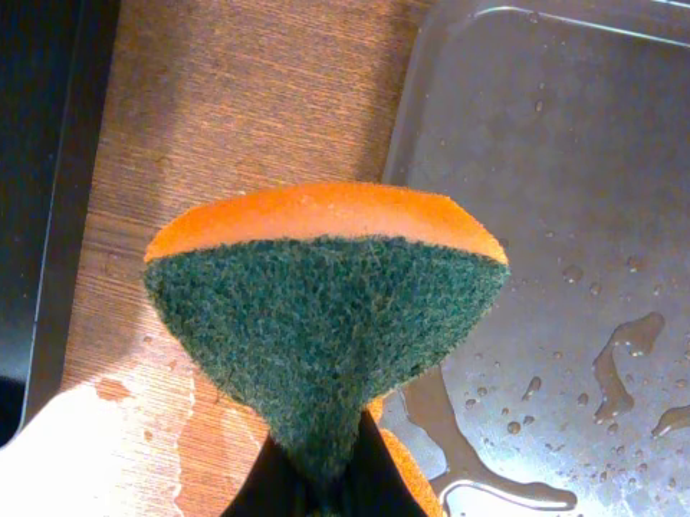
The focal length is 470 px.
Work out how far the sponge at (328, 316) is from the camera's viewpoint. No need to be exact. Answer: The depth is 0.06m.
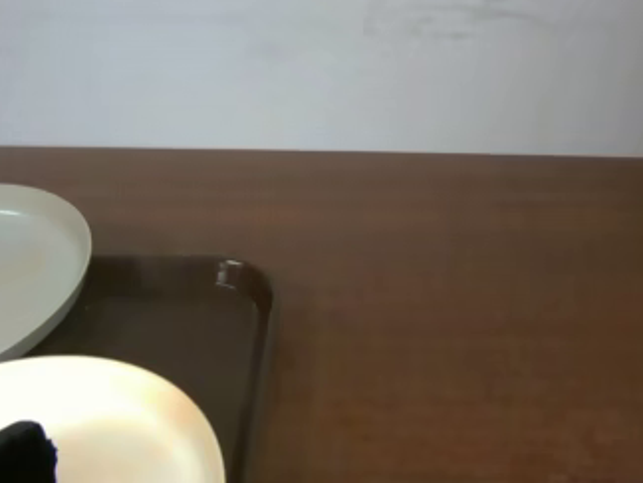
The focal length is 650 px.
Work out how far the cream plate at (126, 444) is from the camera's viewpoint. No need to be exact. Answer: The depth is 0.31m.
